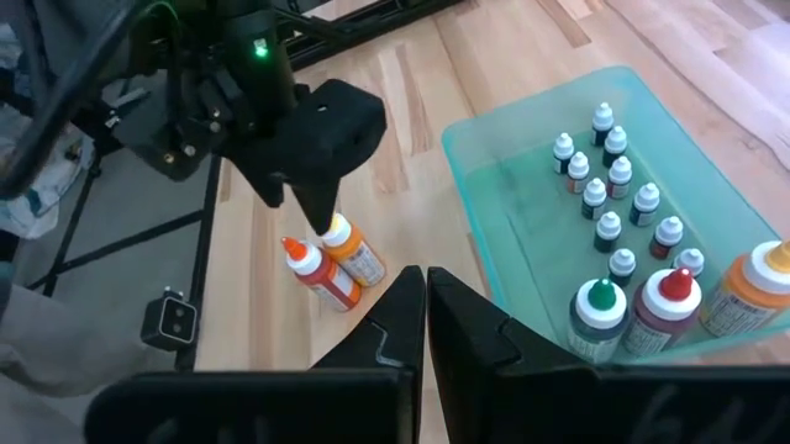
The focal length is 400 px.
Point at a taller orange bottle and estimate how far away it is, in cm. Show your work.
Position in the image: (349, 250)
Edge pixels: (339, 265), (364, 239)
Size in pixels = √((364 − 339)² + (265 − 239)²) = 36 px
Physical size ≈ 3.2 cm
Distance = focal length × physical size / size in pixels = 400 × 3.2 / 36 = 35.6 cm
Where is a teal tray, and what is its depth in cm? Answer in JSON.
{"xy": [533, 233], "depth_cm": 38.6}
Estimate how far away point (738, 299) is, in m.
0.244
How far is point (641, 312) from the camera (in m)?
0.250
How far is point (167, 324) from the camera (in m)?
0.415
